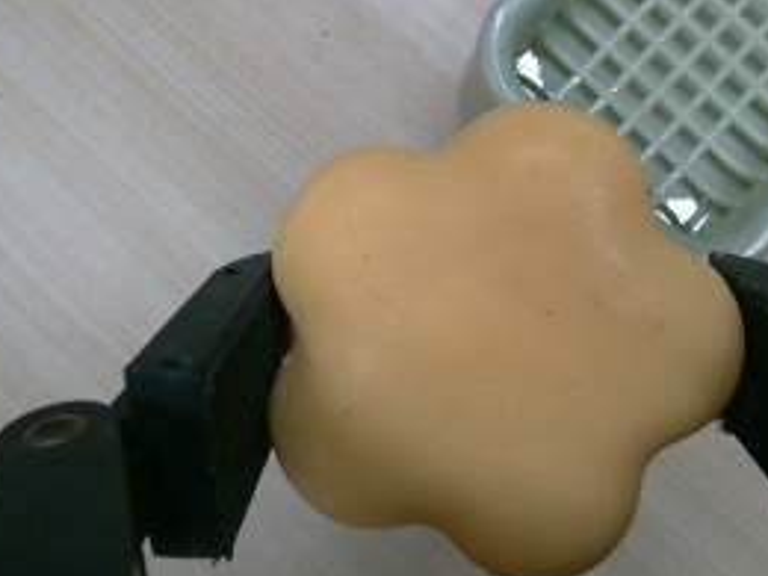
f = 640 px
Is the breadth of the orange flower-shaped soap smaller than 2.2cm? Answer: No.
How far off is the orange flower-shaped soap from whoever took this picture? Use cm. Number only. Answer: 7.6
